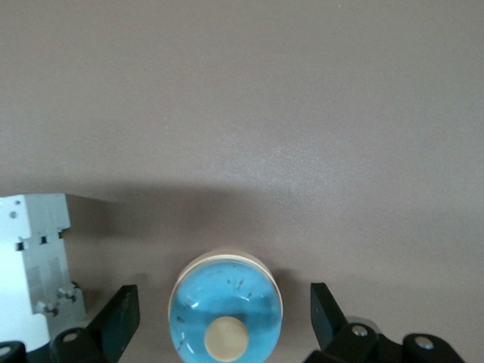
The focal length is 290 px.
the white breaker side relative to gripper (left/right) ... left
